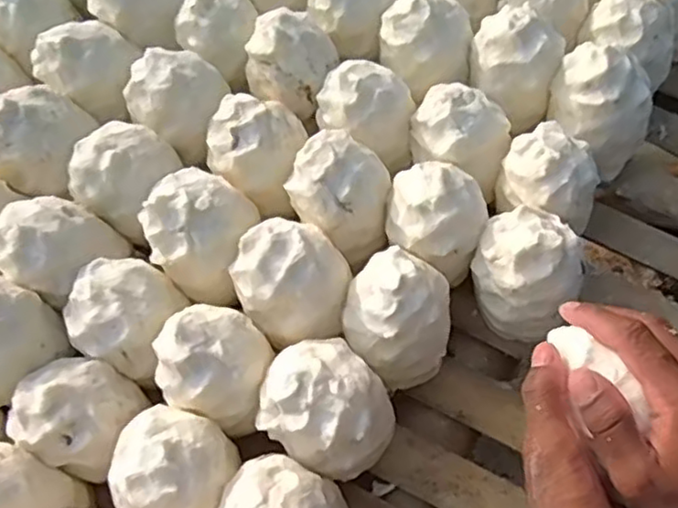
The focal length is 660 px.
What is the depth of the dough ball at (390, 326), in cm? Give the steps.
Edge pixels: (396, 245), (396, 390)
Actual size ≈ 11.4 cm
Size in pixels = 390 - 245 = 145 px
Distance from the camera = focal length * actual size / size in pixels = 660 * 11.4 / 145 = 51.9 cm
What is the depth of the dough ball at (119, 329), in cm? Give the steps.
Edge pixels: (72, 287), (160, 330)
Actual size ≈ 7.4 cm
Size in pixels = sqrt((160 - 72)^2 + (330 - 287)^2) = 98 px
Distance from the camera = focal length * actual size / size in pixels = 660 * 7.4 / 98 = 49.8 cm
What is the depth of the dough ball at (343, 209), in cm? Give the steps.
Edge pixels: (296, 157), (385, 243)
Actual size ≈ 9.9 cm
Size in pixels = sqrt((385 - 296)^2 + (243 - 157)^2) = 124 px
Distance from the camera = focal length * actual size / size in pixels = 660 * 9.9 / 124 = 52.7 cm
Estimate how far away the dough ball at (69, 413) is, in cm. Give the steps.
Edge pixels: (17, 385), (116, 443)
Actual size ≈ 8.2 cm
Size in pixels = sqrt((116 - 17)^2 + (443 - 385)^2) = 115 px
Distance from the camera = focal length * actual size / size in pixels = 660 * 8.2 / 115 = 47.1 cm
